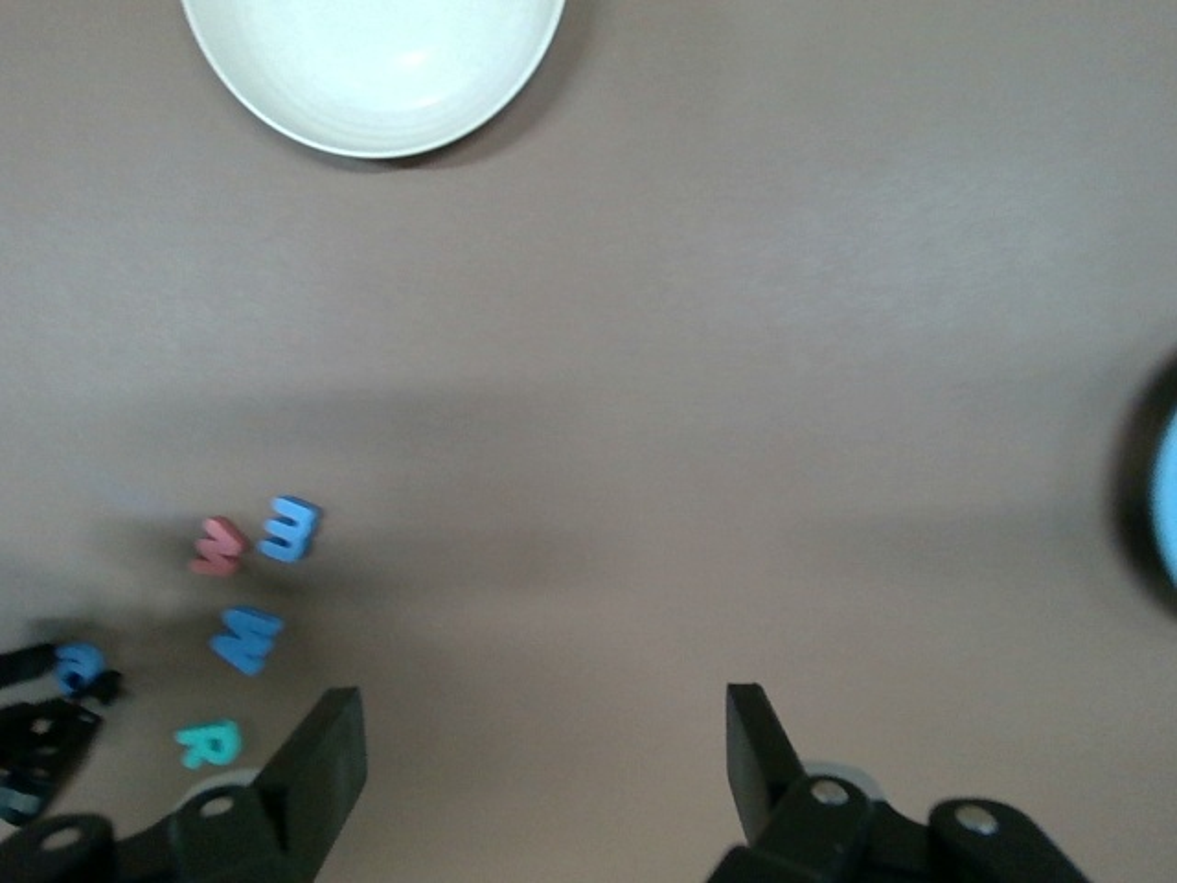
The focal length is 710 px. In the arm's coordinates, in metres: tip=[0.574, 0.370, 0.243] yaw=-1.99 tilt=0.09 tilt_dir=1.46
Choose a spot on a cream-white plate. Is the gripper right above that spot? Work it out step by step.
Cream-white plate: at (357, 78)
Going straight down, the gripper lands at: (604, 487)
Error right in the image ≈ -0.127 m
Error up in the image ≈ 0.224 m
Image right, in the arm's axes = (cos(yaw), sin(yaw)) = (cos(-1.99), sin(-1.99)) = (-0.407, -0.913)
Image up, in the arm's axes = (-sin(yaw), cos(yaw)) = (0.913, -0.407)
Move = error right · image right + error up · image up = -0.127 · (-0.407, -0.913) + 0.224 · (0.913, -0.407) = (0.256, 0.025) m
New position = tip + move = (0.574, 0.370) + (0.256, 0.025) = (0.830, 0.395) m
Distance to move = √(0.256² + 0.025²) = 0.257 m
Lined up (within 0.02 m)? 0.257 ≥ 0.02, so no
